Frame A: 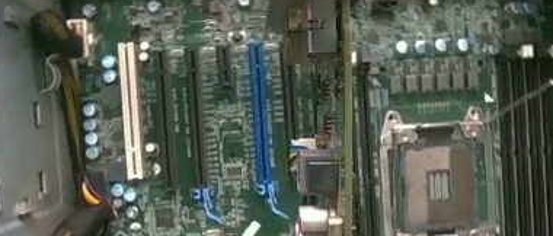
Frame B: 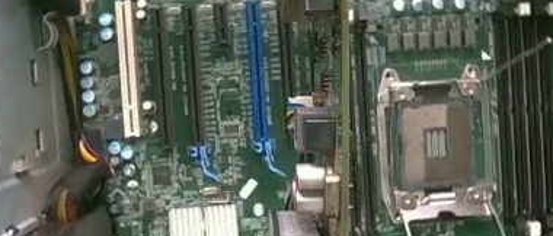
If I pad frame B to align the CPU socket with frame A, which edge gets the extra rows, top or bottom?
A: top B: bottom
A
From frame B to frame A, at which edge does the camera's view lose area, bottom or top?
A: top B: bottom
B
